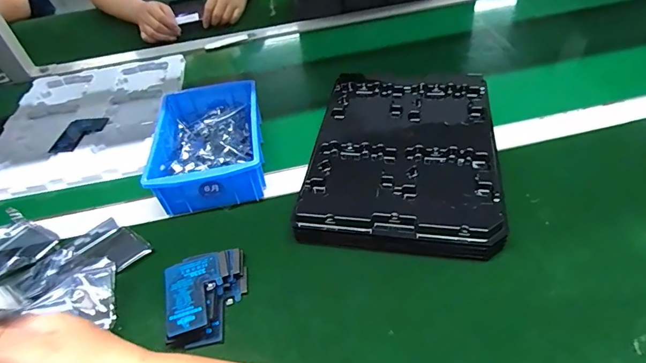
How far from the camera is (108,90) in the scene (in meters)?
0.72

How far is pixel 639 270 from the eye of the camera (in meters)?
0.38

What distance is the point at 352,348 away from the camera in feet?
1.17

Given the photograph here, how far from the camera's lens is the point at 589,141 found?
0.52 metres

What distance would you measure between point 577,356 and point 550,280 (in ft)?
0.23

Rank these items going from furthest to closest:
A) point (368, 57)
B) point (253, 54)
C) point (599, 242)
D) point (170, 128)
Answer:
point (253, 54) → point (368, 57) → point (170, 128) → point (599, 242)

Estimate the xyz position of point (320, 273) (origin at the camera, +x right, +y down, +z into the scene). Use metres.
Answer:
(-0.002, 0.092, 0.408)

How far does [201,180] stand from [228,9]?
0.57 m

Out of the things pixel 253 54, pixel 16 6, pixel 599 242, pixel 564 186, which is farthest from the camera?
pixel 16 6

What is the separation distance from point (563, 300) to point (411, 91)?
33.1 cm

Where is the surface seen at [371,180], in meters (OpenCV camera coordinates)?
(0.055, -0.001, 0.458)

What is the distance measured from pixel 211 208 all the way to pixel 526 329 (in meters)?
0.36

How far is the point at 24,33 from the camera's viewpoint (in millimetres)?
1030

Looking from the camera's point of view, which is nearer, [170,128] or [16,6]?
[170,128]

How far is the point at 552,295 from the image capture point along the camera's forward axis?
37.2 cm

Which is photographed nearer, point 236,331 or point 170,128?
point 236,331

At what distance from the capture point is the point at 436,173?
1.561 feet

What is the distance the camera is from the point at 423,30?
82.2 centimetres

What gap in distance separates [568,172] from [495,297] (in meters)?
0.21

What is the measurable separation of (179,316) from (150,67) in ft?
1.88

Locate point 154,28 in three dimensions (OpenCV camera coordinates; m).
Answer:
(-0.351, -0.320, 0.845)

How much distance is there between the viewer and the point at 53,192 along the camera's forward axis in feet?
1.87

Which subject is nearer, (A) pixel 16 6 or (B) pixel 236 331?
(B) pixel 236 331
